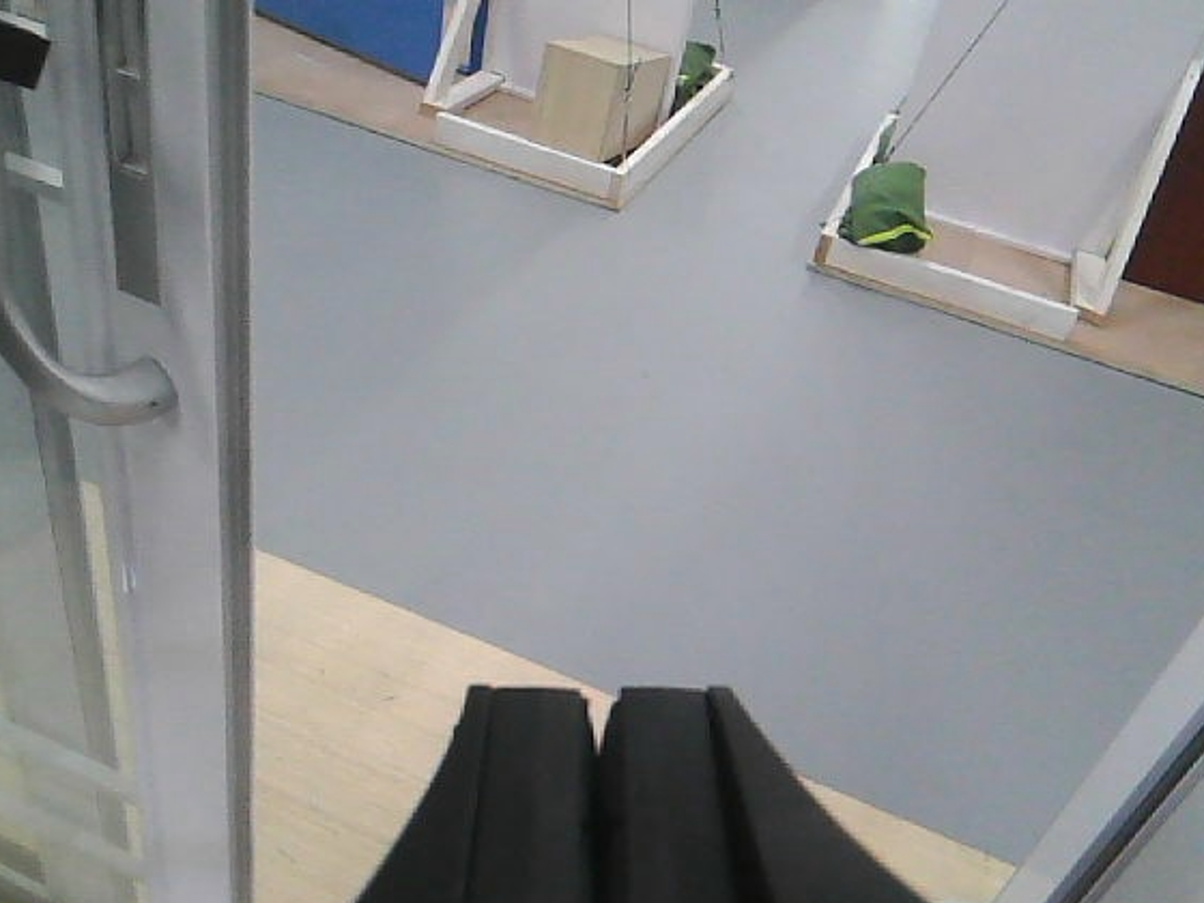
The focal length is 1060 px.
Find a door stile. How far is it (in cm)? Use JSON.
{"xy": [198, 540], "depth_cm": 60.7}
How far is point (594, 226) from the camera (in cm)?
261.5
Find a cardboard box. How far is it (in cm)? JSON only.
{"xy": [605, 97], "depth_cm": 267.3}
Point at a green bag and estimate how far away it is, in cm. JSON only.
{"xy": [891, 209], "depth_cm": 261.4}
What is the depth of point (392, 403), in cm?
189.2
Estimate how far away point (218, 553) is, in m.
0.60
